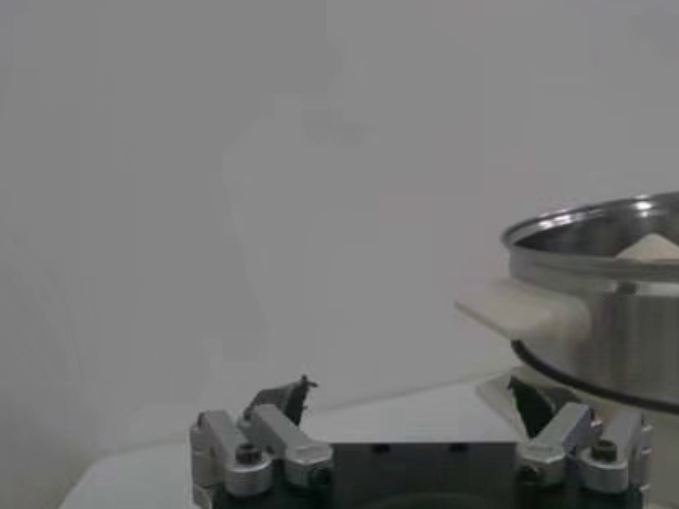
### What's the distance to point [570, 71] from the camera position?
Approximately 63.6 cm.

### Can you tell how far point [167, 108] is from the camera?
Approximately 60.8 cm.

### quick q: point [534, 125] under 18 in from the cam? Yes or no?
No.

